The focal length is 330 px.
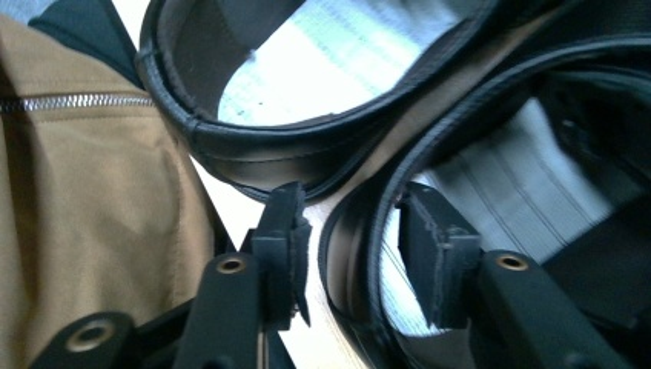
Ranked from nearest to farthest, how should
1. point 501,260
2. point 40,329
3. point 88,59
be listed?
1. point 501,260
2. point 40,329
3. point 88,59

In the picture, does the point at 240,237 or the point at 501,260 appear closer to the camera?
the point at 501,260

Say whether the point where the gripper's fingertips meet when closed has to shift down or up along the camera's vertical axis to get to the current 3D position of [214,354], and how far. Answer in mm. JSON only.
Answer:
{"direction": "down", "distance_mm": 18}

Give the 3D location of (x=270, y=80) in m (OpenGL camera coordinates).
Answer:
(-0.030, 0.057, -0.183)

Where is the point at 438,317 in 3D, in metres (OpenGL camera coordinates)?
(0.025, -0.030, -0.074)

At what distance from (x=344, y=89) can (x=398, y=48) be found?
35 millimetres

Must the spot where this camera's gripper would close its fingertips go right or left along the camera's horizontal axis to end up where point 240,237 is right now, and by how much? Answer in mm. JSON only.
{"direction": "left", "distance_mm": 55}

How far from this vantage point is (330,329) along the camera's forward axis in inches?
6.83

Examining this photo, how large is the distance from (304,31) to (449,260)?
0.505 feet

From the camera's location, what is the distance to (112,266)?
0.20 metres

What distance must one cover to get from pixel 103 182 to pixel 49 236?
1.57 inches

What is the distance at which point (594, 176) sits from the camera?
0.15 meters

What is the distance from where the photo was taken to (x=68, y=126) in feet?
0.67

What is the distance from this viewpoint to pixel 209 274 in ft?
0.21

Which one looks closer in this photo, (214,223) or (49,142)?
(49,142)

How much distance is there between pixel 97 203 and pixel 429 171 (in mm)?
189

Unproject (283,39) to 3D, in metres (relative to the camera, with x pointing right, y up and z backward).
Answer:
(-0.023, 0.079, -0.183)

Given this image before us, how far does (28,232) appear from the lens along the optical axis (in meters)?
0.17

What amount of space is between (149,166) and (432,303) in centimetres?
21.0

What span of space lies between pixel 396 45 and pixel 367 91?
28 mm

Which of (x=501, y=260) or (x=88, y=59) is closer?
(x=501, y=260)

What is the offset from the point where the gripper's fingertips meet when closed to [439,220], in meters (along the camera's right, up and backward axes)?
(0.017, -0.002, 0.039)

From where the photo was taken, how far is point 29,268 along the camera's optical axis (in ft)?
0.55

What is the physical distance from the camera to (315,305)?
17.5 centimetres

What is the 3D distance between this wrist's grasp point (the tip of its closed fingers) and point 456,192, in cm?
7.5

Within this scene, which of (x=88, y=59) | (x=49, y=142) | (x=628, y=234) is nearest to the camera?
(x=628, y=234)

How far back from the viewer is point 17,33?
20.1 cm
